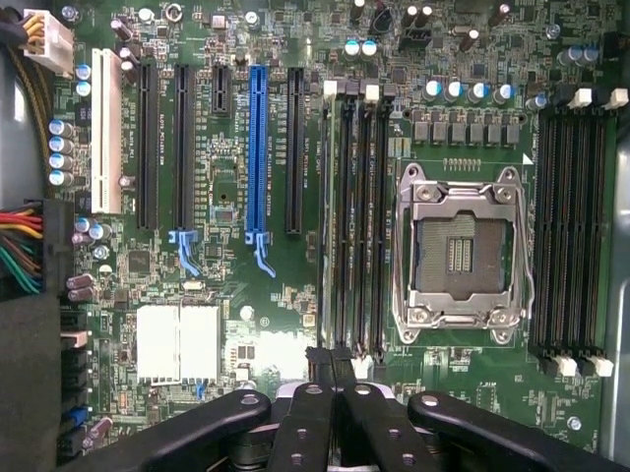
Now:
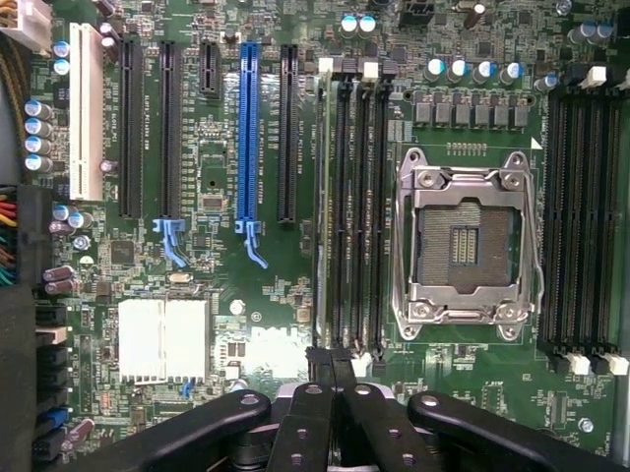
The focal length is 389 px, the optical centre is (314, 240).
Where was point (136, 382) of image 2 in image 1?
[152, 383]
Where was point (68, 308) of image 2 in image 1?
[88, 313]
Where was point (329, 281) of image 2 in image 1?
[333, 288]
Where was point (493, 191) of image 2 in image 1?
[487, 204]
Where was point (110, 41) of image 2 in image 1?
[129, 65]
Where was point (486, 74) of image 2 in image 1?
[480, 95]
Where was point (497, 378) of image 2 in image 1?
[491, 379]
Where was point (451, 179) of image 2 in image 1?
[447, 193]
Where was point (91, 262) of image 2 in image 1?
[109, 270]
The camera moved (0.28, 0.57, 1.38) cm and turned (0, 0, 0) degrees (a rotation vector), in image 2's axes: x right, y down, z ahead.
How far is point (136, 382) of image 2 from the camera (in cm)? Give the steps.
In image 1: (152, 383)
Lens distortion: small
With the camera's turn undone = (152, 383) rotated by (0, 0, 0) degrees = (152, 383)
Disparity in x = 152 - 136 = 16 px
Pixels from centre = 152 - 314 = -162 px
Depth = (focal length · move right - pixels from centre · move ahead) / disparity = (389 · 0.28 - (-162) · 1.38) / 16 = (108.92 - (-223.56)) / 16 = 332.48 / 16 = 20.8 cm
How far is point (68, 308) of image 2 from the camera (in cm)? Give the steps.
In image 1: (88, 313)
Lens distortion: small
With the camera's turn undone = (88, 313) rotated by (0, 0, 0) degrees = (88, 313)
Disparity in x = 88 - 68 = 20 px
Pixels from centre = 88 - 314 = -226 px
Depth = (focal length · move right - pixels from centre · move ahead) / disparity = (389 · 0.28 - (-226) · 1.38) / 20 = (108.92 - (-311.88)) / 20 = 420.8 / 20 = 21.0 cm
